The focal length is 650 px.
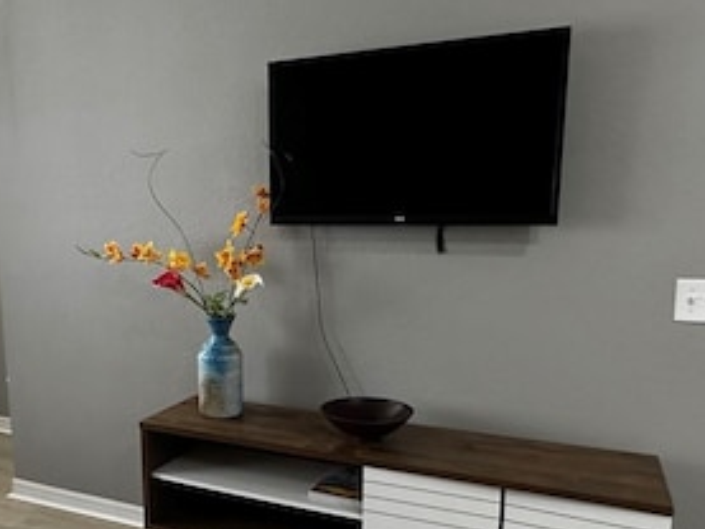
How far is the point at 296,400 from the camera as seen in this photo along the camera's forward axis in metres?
2.42

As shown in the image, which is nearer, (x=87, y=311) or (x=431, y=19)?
(x=431, y=19)

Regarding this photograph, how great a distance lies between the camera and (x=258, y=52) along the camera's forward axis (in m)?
2.38

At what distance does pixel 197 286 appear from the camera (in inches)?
98.1

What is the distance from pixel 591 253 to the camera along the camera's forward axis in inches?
83.1

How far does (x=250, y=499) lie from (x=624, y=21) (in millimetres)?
1828

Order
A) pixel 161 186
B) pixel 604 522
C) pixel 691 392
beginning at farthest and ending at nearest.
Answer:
1. pixel 161 186
2. pixel 691 392
3. pixel 604 522

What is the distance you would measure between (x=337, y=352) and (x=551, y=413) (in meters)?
0.72

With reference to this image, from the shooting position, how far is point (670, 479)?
2.07 m

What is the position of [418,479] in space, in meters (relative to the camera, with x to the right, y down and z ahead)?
(0.17, 0.62, 1.87)

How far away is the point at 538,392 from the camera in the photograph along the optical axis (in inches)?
85.2

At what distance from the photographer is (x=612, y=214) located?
2.09 m

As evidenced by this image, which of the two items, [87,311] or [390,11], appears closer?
[390,11]

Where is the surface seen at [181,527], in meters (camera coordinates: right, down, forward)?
(-0.60, 0.92, 2.12)

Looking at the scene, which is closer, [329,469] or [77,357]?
[329,469]

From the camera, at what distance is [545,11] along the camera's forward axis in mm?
2113

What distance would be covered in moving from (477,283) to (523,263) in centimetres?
15

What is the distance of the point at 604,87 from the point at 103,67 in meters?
1.81

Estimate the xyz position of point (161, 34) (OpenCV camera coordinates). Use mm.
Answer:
(-755, -872, 2501)

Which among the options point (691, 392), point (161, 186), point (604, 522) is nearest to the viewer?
point (604, 522)

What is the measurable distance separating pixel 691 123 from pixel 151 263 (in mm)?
1846

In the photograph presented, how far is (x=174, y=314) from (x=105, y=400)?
1.81ft

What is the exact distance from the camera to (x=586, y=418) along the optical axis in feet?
6.98
